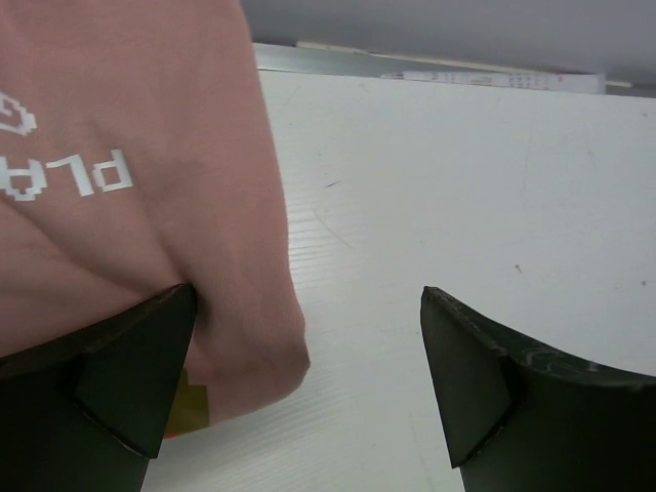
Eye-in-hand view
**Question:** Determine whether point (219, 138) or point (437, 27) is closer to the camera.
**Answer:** point (219, 138)

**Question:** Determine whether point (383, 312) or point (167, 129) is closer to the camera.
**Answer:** point (167, 129)

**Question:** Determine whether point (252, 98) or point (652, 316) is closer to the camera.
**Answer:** point (252, 98)

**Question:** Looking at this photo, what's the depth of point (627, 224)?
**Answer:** about 44.0 cm

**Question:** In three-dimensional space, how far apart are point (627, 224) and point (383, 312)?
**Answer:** about 33.7 cm

